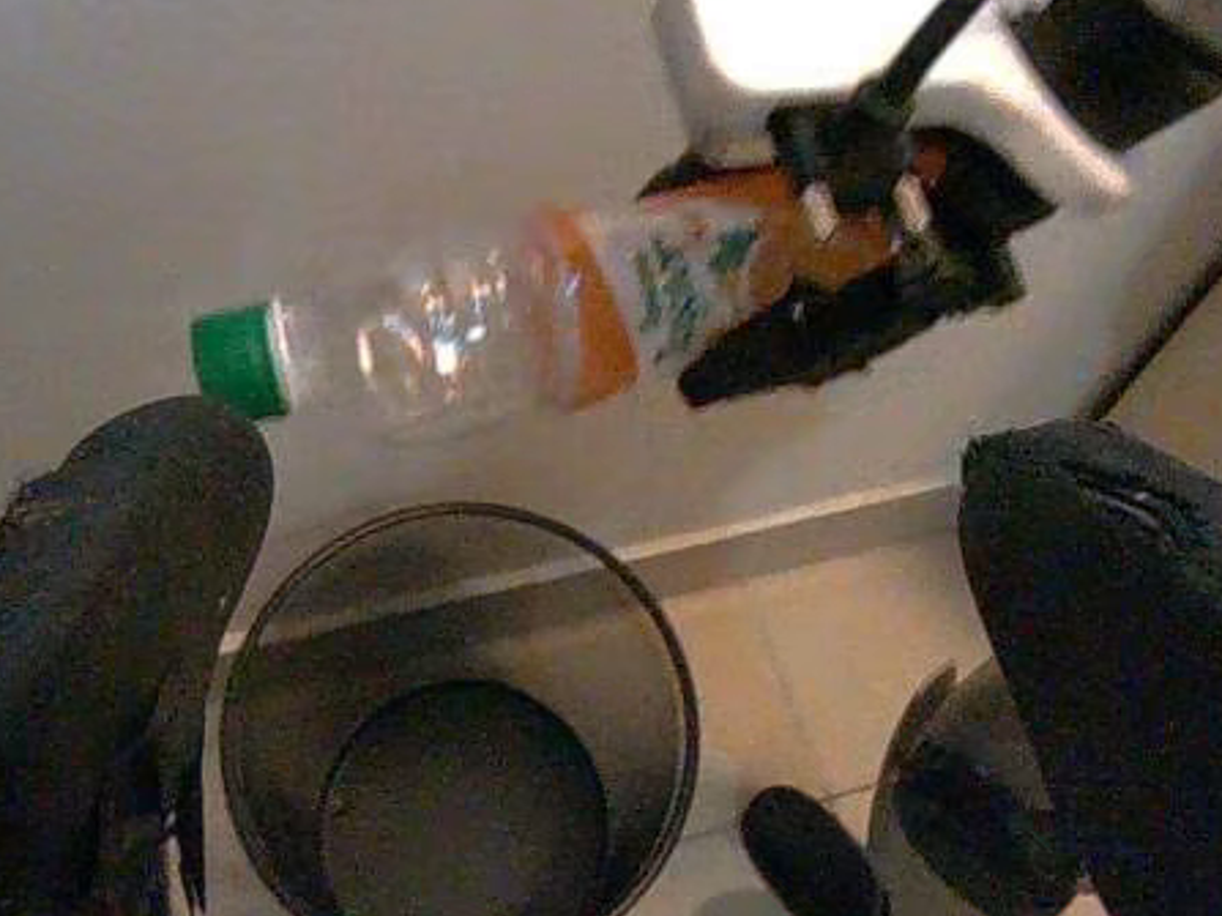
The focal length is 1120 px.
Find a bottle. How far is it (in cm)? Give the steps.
Pixel: (548, 315)
Endpoints: (518, 224), (576, 409)
Size in the image = sqrt((576 - 518)^2 + (409 - 224)^2) = 194 px
True size: about 4.6 cm
Distance from the camera = focal length * true size / size in the image = 1120 * 4.6 / 194 = 26.6 cm
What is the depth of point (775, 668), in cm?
92.2
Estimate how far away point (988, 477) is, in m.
0.10
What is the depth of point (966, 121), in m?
0.20
